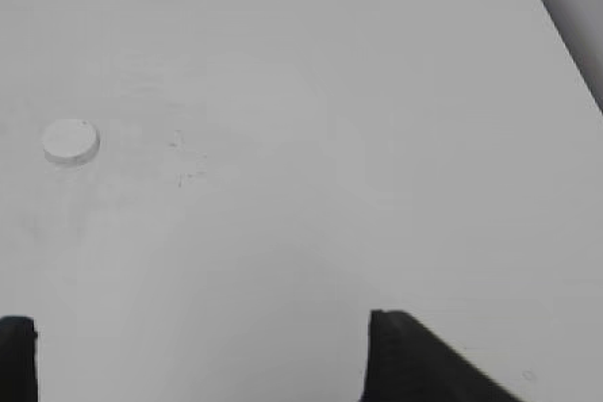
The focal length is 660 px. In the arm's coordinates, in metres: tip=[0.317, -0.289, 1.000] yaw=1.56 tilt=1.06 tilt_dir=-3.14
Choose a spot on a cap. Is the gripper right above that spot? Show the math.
Cap: pixel (72, 142)
Spot straight below the gripper: below the picture
Gap right in the picture ≈ -0.092 m
Gap up in the picture ≈ 0.279 m
Picture right, in the arm's axes = (cos(yaw), sin(yaw)) = (cos(1.56), sin(1.56)) = (0.011, 1.000)
Picture up, in the arm's axes = (-sin(yaw), cos(yaw)) = (-1.000, 0.011)
Move = gap right × picture right + gap up × picture up = -0.092 × (0.011, 1.000) + 0.279 × (-1.000, 0.011) = (-0.280, -0.089) m
Target = tip + move = (0.317, -0.289) + (-0.280, -0.089) = (0.037, -0.378) m
Length of the move = √((-0.280)² + (-0.089)²) = 0.294 m
Lined up (within 0.02 m)? 0.294 ≥ 0.02, so no
